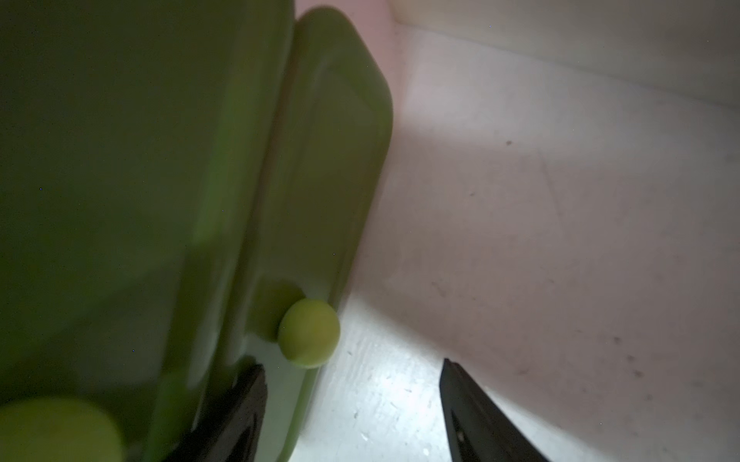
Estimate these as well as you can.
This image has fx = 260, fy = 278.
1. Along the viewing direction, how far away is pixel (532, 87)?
~0.107 m
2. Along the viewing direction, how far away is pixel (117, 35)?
~0.052 m
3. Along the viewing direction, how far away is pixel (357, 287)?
~0.141 m
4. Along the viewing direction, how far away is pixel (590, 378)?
~0.097 m
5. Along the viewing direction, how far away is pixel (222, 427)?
~0.067 m
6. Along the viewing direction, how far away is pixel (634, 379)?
~0.092 m
